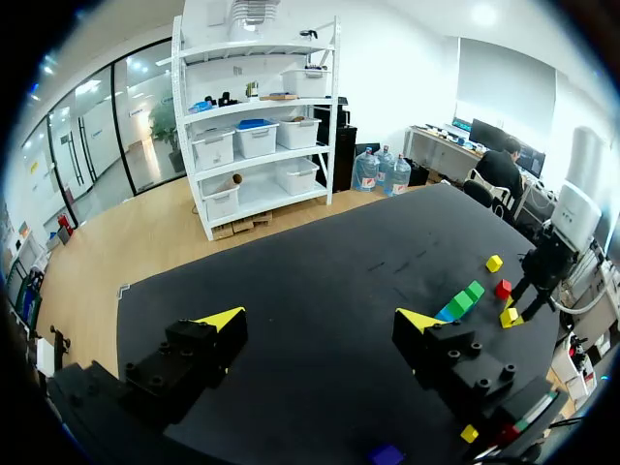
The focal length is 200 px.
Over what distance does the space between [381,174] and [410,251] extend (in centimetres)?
183.5

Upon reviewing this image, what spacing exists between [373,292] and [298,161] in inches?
62.65

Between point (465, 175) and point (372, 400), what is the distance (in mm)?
3236

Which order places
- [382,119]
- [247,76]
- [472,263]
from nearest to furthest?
[472,263] → [247,76] → [382,119]

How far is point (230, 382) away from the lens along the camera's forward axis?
205 mm

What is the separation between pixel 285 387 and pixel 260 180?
1837 millimetres

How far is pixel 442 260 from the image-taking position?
15.79 inches

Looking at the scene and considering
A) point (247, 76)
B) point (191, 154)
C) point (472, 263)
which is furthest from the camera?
point (247, 76)

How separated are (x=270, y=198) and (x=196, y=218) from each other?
2.575 feet

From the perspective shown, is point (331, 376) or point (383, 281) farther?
point (383, 281)

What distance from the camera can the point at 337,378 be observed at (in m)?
0.224

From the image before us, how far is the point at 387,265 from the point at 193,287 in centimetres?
37.5

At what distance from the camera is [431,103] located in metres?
2.154

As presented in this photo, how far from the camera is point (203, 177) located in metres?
1.162

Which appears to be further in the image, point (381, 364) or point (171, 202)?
point (171, 202)

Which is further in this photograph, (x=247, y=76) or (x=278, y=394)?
(x=247, y=76)

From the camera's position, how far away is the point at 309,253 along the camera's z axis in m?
0.405

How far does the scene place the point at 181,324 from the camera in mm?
70

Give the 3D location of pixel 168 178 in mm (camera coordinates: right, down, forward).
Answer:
(-2200, -844, 2285)

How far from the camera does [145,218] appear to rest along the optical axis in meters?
1.647

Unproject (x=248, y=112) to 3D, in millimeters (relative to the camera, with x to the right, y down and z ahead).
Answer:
(-602, -1054, 1430)

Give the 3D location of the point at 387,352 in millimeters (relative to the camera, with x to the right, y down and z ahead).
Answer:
(99, 169, 252)

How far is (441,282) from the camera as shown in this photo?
1.158ft
